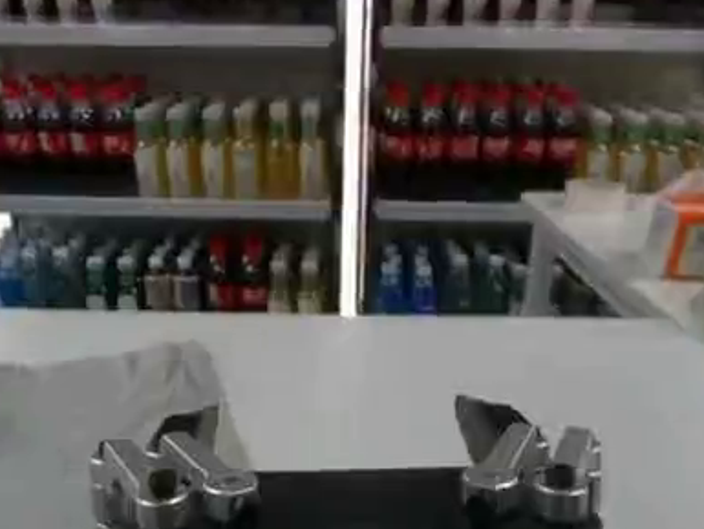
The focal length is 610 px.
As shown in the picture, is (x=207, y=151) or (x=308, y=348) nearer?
(x=308, y=348)

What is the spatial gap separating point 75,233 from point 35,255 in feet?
0.51

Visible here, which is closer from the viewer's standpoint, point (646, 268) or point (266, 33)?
point (646, 268)

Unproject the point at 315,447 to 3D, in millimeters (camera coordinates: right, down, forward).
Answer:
(-25, 125, 409)

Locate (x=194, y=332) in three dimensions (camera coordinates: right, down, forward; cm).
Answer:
(-15.0, 6.4, 56.9)

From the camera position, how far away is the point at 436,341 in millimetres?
569

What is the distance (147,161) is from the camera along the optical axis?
131.8cm

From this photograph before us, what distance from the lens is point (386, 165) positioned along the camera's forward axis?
1.34 meters

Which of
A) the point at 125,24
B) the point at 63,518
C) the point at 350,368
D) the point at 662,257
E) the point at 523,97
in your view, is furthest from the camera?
the point at 523,97

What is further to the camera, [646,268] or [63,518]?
[646,268]

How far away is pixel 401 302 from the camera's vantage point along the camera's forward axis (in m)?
1.40

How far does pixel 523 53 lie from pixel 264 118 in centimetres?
66.7

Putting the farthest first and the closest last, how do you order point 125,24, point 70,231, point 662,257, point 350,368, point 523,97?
point 70,231 → point 523,97 → point 125,24 → point 662,257 → point 350,368

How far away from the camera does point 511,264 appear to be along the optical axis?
140.4 cm

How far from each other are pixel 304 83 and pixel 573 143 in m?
0.69

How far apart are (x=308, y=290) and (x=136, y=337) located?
0.85m

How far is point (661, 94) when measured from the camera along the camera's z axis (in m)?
1.60

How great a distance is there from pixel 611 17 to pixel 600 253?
2.295 ft

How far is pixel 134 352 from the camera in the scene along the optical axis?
0.52m

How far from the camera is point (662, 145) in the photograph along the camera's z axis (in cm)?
132.2

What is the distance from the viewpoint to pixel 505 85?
1.46m

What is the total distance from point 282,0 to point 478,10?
1.332 feet

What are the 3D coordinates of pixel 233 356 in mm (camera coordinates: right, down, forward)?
(-105, 81, 527)
